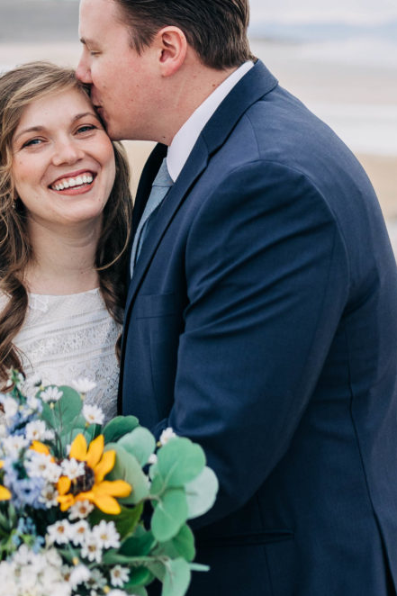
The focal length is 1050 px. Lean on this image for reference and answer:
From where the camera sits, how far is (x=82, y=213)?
125 inches

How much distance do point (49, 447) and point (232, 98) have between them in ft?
3.35

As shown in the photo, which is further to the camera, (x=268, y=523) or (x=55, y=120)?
(x=55, y=120)

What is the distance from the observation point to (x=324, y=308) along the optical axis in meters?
2.35

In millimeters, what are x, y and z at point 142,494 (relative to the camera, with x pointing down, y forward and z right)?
(382, 2149, -113)

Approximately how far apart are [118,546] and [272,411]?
428 millimetres

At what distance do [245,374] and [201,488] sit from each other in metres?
0.28

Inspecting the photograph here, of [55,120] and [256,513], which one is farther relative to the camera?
[55,120]

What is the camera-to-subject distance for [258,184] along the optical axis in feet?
7.74

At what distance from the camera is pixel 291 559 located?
2.58 metres

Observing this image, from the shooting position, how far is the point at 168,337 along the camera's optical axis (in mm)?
2549

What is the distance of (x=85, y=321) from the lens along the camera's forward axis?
3.24 metres

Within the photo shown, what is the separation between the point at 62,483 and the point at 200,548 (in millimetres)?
625

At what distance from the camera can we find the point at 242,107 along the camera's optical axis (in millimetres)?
2670

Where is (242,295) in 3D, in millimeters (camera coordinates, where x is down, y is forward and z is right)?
(-7, 2324, 94)

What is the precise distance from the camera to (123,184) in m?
3.55

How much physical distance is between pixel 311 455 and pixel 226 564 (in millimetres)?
327

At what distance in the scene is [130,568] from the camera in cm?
222

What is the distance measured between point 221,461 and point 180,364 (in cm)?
23

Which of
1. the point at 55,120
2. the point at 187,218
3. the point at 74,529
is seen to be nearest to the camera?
the point at 74,529

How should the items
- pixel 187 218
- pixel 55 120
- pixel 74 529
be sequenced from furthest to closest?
pixel 55 120
pixel 187 218
pixel 74 529

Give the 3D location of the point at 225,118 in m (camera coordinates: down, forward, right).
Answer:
(-0.45, 2.66, 0.07)

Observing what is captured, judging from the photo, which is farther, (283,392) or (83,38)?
(83,38)
